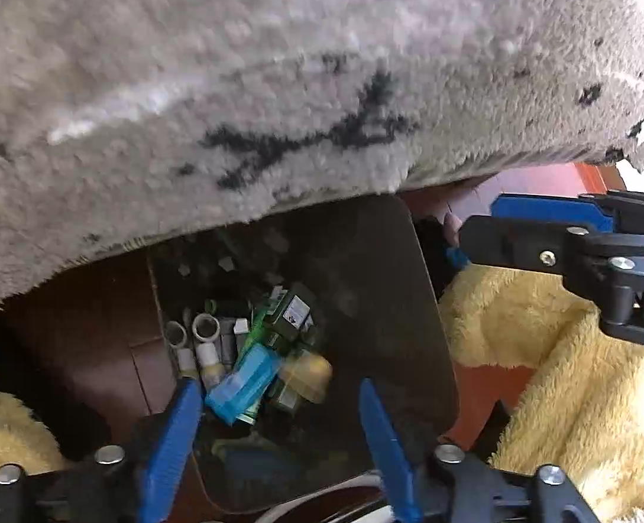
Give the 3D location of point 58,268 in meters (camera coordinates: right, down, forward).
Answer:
(-0.124, 0.001, 0.140)

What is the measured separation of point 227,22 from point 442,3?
6.8 cm

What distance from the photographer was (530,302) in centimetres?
31.6

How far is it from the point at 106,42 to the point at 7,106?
0.098 ft

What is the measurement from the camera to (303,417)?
379mm

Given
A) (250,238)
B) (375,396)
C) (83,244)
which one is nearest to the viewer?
(375,396)

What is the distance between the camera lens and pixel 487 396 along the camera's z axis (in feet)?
1.781

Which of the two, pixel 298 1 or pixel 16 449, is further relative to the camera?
pixel 16 449

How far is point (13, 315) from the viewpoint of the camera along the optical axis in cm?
34.2

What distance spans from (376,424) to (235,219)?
0.409 feet

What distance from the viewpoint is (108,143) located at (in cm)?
9.0

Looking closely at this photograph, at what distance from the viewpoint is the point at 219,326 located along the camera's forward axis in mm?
403

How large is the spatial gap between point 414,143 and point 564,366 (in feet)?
0.685

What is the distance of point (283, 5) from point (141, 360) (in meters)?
0.429

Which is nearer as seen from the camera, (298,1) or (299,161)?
(298,1)

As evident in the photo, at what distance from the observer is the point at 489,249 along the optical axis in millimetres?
129

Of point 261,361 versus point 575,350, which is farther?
point 261,361

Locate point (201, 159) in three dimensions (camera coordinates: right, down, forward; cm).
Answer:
(-4.3, -3.8, 12.4)

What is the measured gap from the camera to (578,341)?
235 millimetres

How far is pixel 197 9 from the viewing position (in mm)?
67

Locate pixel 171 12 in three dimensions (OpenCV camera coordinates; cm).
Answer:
(-3.2, -5.8, 6.4)

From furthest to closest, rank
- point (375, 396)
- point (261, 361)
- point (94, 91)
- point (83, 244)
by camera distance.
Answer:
point (261, 361) > point (83, 244) > point (375, 396) > point (94, 91)

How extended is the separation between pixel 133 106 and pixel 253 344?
0.336 m
